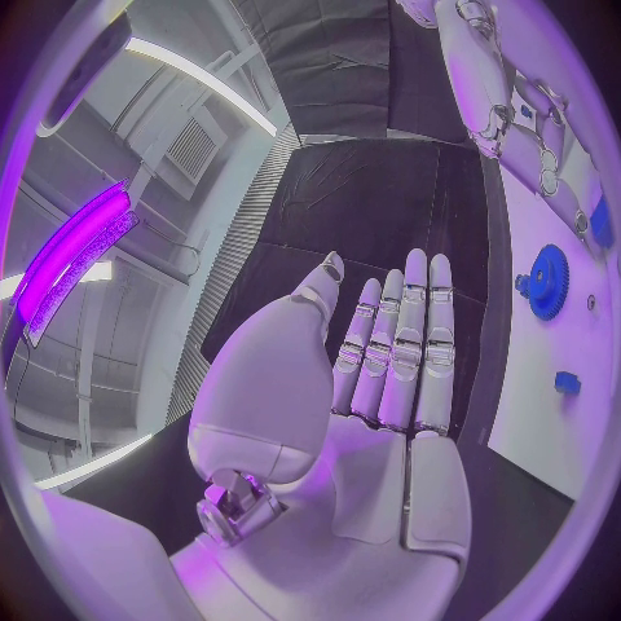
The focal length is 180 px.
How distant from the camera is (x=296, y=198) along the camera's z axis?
3.435 ft

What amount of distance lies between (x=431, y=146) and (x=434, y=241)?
1.939ft

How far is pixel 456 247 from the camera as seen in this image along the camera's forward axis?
1.867ft

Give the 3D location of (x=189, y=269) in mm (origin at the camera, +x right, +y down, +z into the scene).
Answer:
(-1227, -338, 1458)

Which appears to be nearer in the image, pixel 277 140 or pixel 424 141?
pixel 424 141

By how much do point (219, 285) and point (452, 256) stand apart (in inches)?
57.43

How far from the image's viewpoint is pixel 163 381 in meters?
1.207

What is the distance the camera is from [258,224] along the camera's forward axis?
1222 millimetres

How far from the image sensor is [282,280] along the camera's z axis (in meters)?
0.921

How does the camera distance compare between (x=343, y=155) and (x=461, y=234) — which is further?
(x=343, y=155)

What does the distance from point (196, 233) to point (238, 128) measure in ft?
4.439

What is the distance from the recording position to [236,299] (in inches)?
40.33

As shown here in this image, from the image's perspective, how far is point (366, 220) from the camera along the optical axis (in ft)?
2.607

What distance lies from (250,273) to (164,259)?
1423mm

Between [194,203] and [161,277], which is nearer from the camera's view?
[161,277]

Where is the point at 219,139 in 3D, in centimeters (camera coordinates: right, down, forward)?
(-111.8, -164.6, 151.2)

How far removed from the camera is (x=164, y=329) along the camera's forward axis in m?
1.337
